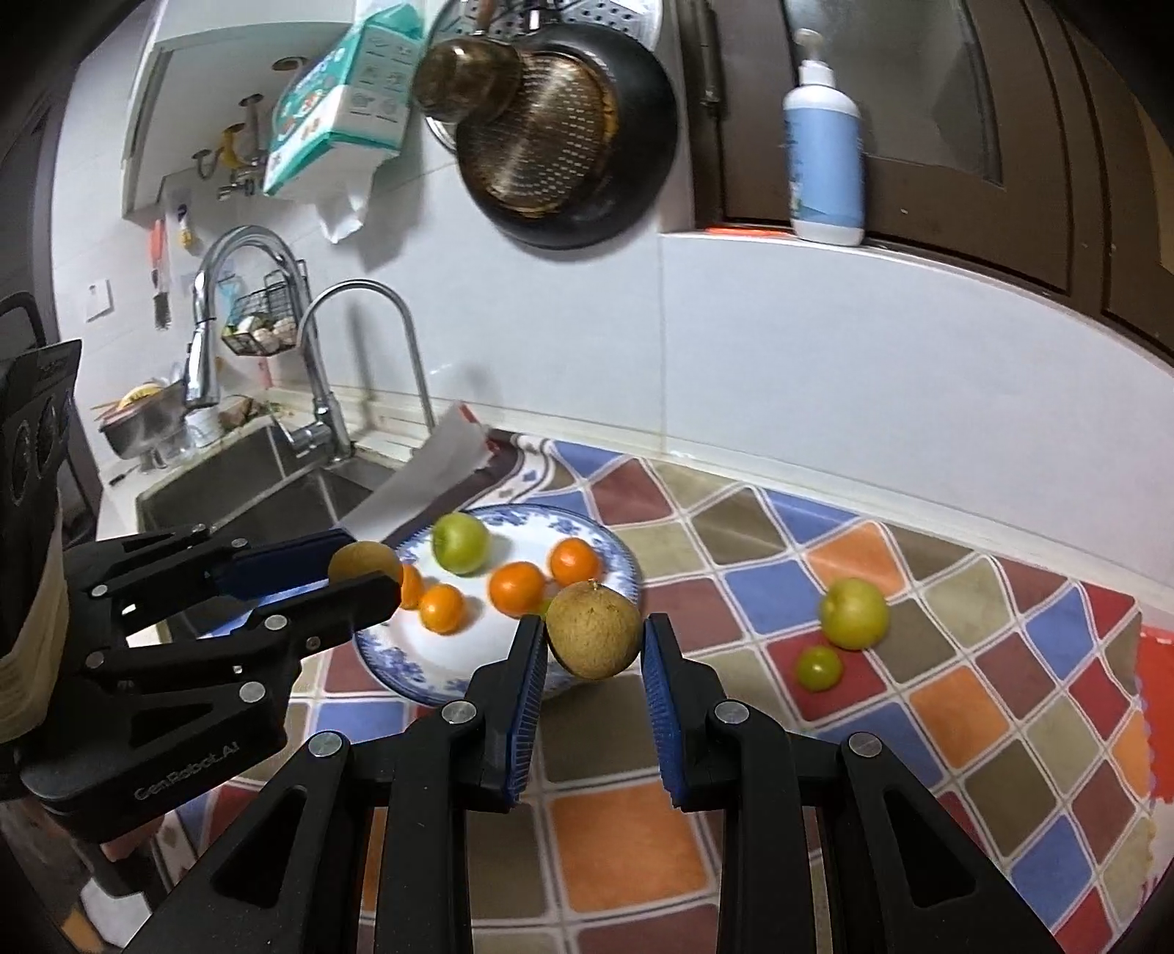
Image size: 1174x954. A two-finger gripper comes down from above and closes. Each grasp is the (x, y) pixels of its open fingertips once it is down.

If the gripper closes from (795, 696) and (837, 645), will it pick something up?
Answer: No

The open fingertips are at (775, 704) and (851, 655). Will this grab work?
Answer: No

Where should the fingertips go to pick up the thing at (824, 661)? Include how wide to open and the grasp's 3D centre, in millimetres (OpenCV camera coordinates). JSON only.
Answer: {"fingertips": [[780, 661], [849, 693]], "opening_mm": 52, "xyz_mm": [140, 108, 246]}

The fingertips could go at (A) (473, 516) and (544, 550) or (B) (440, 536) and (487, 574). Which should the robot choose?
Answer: B

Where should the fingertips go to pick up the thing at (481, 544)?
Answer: [[430, 570], [494, 536]]

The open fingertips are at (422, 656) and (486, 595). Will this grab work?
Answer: No

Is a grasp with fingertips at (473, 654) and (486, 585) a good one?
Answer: No

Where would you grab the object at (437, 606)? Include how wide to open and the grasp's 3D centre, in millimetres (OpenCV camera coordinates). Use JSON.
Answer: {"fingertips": [[412, 633], [481, 606]], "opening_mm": 56, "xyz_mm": [-106, 83, 309]}

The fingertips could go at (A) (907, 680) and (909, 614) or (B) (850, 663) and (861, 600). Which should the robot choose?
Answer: B

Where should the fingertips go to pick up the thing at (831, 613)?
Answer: [[813, 587], [893, 660]]

